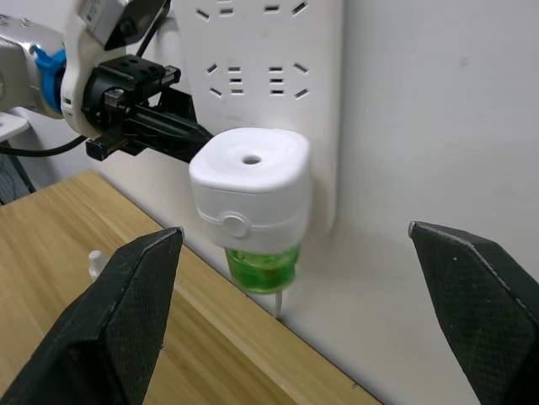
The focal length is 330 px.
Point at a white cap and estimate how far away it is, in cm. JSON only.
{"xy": [249, 173], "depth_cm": 14.6}
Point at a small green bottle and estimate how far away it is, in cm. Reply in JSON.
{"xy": [257, 273], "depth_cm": 18.5}
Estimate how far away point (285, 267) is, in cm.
18.8
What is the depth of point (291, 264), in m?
0.192
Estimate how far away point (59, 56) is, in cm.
22.1
